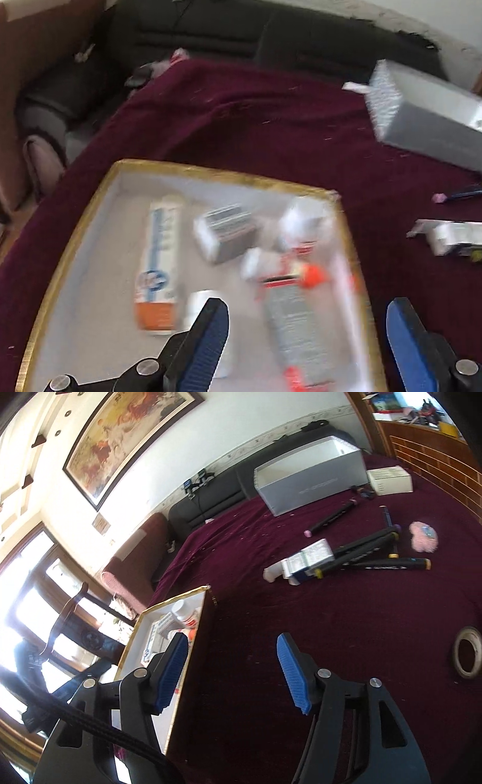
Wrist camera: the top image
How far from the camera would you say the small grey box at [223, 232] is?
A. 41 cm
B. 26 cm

B.

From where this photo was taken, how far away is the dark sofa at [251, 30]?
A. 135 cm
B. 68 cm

A.

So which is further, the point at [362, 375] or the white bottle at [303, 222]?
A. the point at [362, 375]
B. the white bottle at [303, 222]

B.

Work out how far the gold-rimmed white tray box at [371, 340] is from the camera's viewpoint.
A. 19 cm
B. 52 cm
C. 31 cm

A.

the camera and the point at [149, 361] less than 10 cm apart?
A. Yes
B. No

A.

